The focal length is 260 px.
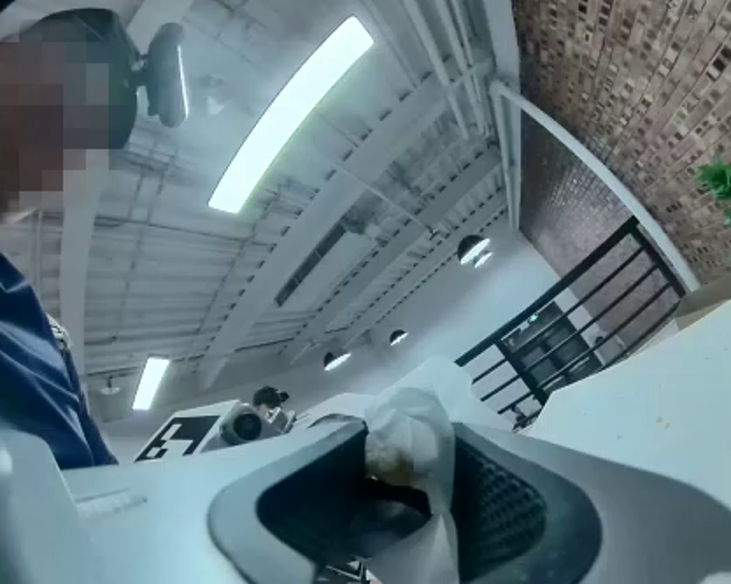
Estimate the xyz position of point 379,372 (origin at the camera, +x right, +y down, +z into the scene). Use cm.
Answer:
(26.2, 165.3, 528.6)

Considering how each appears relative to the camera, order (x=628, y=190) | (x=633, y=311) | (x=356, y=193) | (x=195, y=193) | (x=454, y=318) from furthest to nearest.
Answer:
1. (x=454, y=318)
2. (x=633, y=311)
3. (x=356, y=193)
4. (x=195, y=193)
5. (x=628, y=190)

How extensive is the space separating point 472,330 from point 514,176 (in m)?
2.993

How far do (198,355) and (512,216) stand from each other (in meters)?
5.517

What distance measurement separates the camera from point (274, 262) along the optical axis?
2.522 meters

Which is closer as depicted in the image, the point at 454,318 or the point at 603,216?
the point at 603,216

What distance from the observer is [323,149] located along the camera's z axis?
201.6cm

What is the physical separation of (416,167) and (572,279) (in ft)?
6.351

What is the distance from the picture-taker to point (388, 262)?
3.776m

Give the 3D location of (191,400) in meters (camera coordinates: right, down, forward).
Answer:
(-2.357, 1.433, 3.176)

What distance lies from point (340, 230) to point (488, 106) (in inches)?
81.84

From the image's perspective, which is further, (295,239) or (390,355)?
(390,355)

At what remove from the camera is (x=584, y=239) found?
2.552 meters

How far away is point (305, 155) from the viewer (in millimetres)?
1961

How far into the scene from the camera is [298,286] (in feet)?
9.384

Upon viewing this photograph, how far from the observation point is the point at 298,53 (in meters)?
1.260

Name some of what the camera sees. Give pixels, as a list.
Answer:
- tissue (411, 442)

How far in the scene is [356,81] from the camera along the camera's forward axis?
1616 mm
